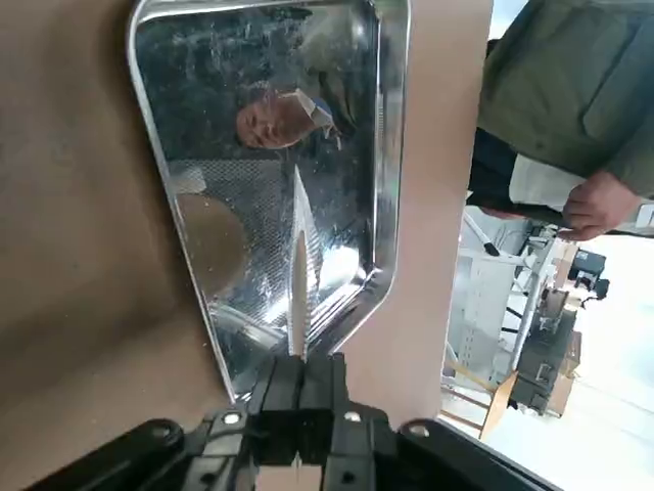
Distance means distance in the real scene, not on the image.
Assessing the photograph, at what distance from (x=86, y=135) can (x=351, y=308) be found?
257 millimetres

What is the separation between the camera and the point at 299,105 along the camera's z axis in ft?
0.79

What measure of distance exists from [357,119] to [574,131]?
0.46 metres

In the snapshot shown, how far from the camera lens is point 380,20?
267 mm

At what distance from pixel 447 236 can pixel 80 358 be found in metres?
0.47

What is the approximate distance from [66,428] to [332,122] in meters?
0.23

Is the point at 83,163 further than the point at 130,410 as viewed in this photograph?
No

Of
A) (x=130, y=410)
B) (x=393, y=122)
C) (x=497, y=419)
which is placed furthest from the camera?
(x=497, y=419)

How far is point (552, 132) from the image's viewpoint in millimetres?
599

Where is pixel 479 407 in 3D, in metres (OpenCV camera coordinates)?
(1.052, 1.111, 2.763)

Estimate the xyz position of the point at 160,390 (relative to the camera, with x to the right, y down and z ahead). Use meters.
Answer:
(-0.096, 0.080, 0.223)

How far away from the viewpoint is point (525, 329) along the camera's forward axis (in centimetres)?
234.6

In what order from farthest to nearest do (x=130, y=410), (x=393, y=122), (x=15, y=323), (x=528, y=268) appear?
1. (x=528, y=268)
2. (x=393, y=122)
3. (x=130, y=410)
4. (x=15, y=323)

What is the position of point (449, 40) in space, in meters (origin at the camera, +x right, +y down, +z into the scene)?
(0.113, -0.199, 0.373)

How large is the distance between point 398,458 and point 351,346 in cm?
32.0

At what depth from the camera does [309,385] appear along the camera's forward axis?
0.12m

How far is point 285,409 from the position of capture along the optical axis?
0.11 meters

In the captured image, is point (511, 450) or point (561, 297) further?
point (511, 450)

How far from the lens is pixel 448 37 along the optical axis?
1.217 ft

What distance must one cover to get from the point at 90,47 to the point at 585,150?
658 millimetres

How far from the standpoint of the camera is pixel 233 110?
203mm

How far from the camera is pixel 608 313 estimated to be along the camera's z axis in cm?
438.7

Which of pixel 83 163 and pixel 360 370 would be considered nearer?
pixel 83 163
